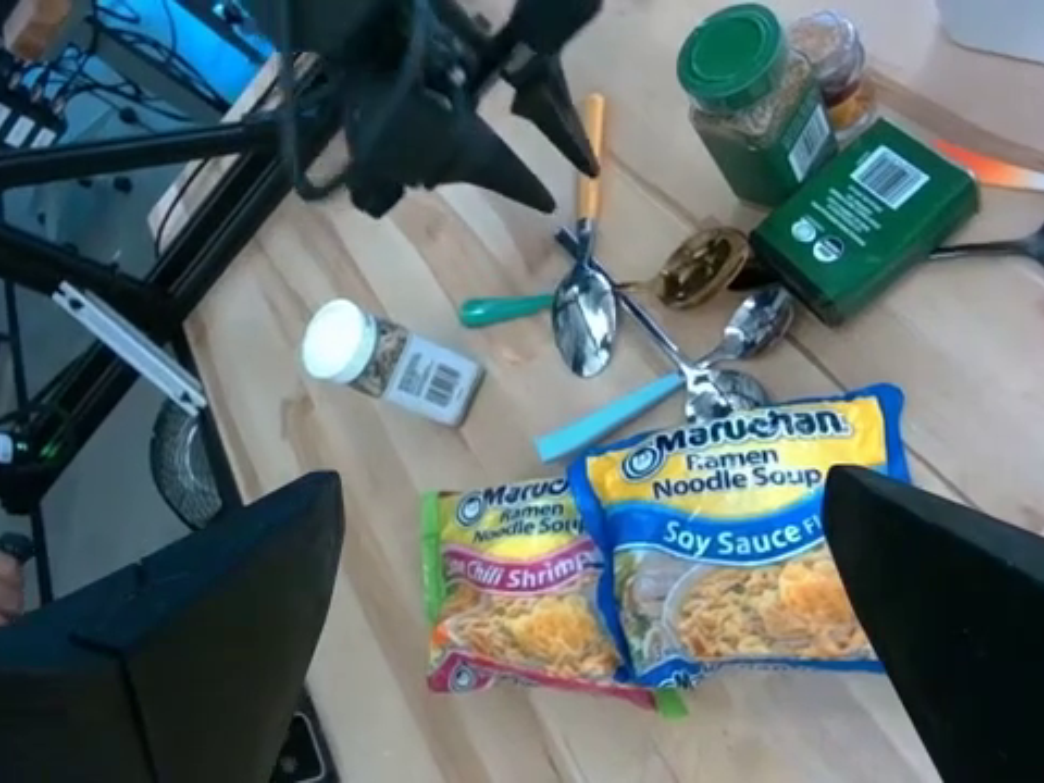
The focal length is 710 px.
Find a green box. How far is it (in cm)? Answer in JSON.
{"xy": [888, 199], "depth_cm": 31.2}
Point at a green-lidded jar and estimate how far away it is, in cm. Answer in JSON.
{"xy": [747, 79], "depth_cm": 28.3}
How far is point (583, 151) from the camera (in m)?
0.397
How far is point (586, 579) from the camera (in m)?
0.321
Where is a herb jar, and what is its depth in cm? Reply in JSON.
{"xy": [825, 35], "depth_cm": 32.3}
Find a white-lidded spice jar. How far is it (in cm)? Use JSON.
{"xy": [359, 351], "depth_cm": 36.6}
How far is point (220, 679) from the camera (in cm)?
7.3
